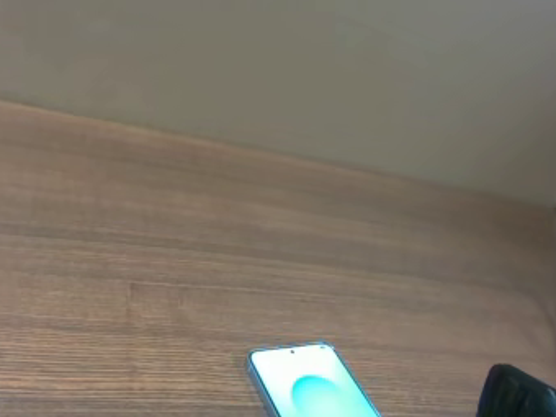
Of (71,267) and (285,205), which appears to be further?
(285,205)

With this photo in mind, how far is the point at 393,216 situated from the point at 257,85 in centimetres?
22.2

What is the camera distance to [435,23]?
65.1cm

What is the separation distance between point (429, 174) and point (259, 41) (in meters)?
0.33

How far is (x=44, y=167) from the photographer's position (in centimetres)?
46.3

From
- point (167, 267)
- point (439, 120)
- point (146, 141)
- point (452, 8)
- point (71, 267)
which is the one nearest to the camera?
point (71, 267)

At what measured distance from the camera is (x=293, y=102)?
2.141 ft

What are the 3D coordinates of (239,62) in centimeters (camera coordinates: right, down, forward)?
(-4.5, -16.7, 60.5)

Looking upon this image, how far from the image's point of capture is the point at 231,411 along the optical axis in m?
0.31

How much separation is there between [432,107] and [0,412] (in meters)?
0.62

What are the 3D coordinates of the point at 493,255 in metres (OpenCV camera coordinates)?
(0.252, 0.056, 0.648)

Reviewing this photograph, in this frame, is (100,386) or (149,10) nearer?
(100,386)

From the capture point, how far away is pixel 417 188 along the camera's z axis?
74.8 cm

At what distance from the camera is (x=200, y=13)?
56.2 centimetres

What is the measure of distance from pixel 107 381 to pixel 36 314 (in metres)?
0.07

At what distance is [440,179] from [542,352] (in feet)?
1.11

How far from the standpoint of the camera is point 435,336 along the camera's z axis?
1.510 ft

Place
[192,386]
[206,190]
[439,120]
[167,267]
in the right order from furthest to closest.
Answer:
[439,120], [206,190], [167,267], [192,386]

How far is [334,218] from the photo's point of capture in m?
0.58

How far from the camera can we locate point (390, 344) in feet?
1.41

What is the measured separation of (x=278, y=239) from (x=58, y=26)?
0.32 meters

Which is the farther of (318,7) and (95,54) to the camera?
(318,7)

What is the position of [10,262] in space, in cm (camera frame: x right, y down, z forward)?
(-18.4, 3.7, 35.0)
